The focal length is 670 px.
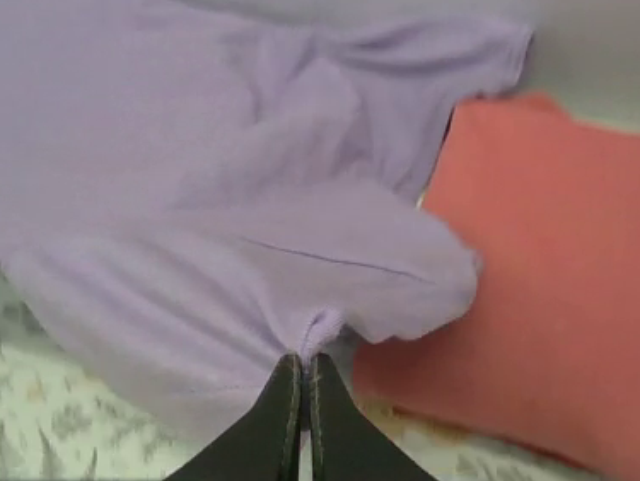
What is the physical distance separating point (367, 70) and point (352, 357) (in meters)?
0.223

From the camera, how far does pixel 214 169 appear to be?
0.434 m

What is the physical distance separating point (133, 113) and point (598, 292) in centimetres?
33.5

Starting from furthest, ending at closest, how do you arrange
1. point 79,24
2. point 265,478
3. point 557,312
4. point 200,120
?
point 79,24, point 200,120, point 557,312, point 265,478

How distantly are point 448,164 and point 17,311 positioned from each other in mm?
319

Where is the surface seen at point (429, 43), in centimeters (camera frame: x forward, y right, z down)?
(49.2, 7.8, -14.1)

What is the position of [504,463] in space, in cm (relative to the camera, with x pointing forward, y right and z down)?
(37.8, 10.6, 12.8)

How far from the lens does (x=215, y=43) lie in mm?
522

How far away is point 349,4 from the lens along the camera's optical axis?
1.648 feet

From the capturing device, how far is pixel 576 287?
14.68 inches

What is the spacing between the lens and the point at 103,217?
411mm

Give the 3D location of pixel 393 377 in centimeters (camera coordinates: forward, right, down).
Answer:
(37.0, 4.1, 7.7)

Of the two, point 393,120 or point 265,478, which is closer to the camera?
point 265,478

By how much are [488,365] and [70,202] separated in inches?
10.85

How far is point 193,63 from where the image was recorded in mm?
512

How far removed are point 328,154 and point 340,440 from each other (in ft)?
1.229

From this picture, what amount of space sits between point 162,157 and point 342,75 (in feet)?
0.464

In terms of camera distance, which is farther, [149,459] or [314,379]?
[149,459]

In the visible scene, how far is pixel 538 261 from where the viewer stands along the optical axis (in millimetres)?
385

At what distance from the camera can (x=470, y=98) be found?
457 millimetres

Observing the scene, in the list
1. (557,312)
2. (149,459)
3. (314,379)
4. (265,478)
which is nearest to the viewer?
(265,478)

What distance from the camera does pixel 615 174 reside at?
398 mm

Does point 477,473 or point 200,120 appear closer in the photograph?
point 477,473
